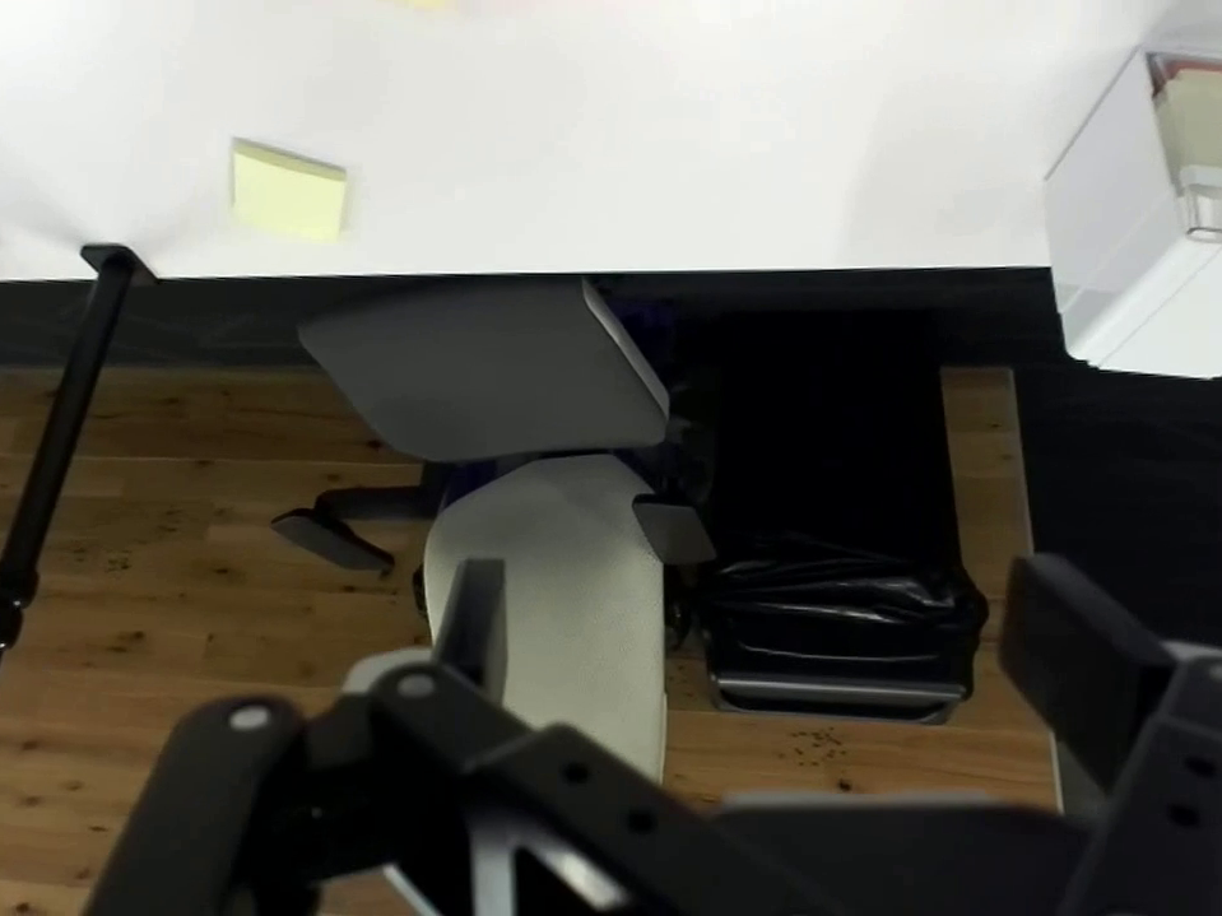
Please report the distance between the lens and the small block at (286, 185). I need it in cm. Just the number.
69.2
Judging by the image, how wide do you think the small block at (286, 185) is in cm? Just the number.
8.3
